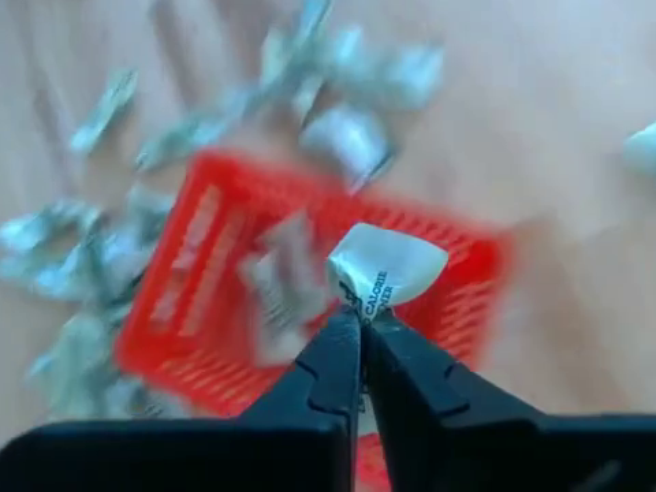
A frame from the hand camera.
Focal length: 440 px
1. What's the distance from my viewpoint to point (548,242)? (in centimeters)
23.0 centimetres.
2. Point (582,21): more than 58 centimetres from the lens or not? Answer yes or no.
No.
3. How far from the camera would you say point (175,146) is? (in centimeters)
28.5 centimetres.
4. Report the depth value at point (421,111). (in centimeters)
25.9 centimetres.
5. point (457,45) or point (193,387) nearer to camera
Point (193,387).
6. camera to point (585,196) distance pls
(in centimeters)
23.0 centimetres.
